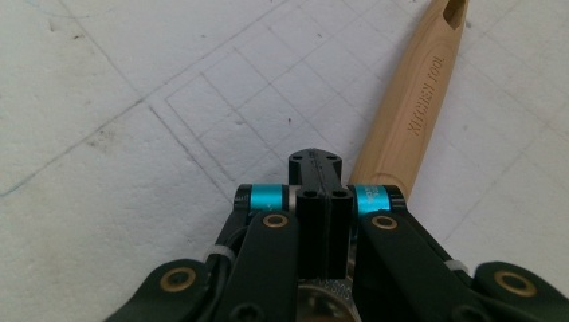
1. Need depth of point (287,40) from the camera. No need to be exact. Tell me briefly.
Point (287,40) lies at roughly 14 cm from the camera.
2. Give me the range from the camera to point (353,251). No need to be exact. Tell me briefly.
The distance from the camera to point (353,251) is 8 cm.
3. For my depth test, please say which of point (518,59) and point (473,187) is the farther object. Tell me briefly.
Between point (518,59) and point (473,187), the one lying at greater depth is point (518,59).
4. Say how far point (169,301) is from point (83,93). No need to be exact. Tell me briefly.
Going straight from point (169,301) to point (83,93) covers 11 cm.
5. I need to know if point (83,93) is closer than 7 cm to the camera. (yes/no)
No.
